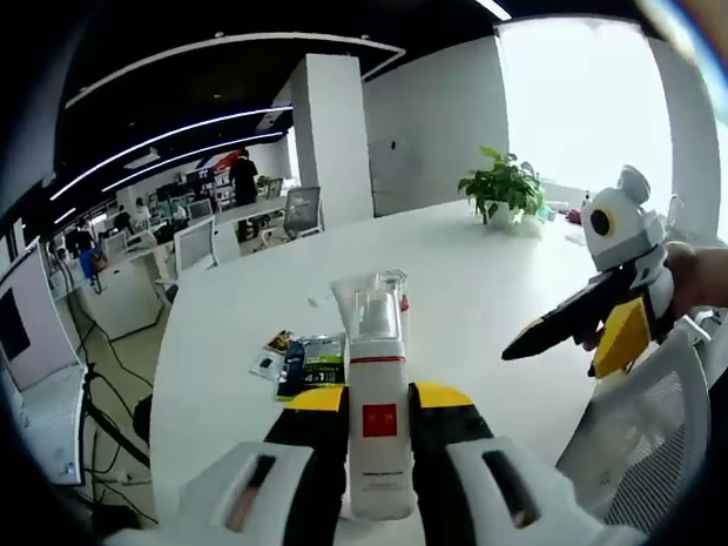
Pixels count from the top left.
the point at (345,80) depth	237 cm
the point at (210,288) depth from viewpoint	76 cm
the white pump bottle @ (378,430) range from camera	9 cm
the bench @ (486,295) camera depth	54 cm
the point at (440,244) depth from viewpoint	87 cm
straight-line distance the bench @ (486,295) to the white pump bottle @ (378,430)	53 cm
